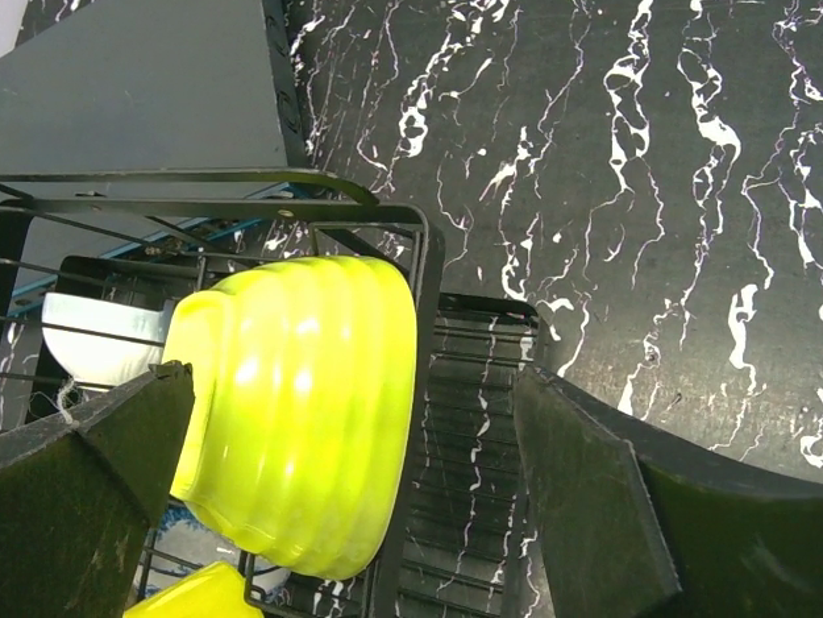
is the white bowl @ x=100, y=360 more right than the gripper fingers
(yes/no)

No.

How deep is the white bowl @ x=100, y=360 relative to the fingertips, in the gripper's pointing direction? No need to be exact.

16 centimeters.

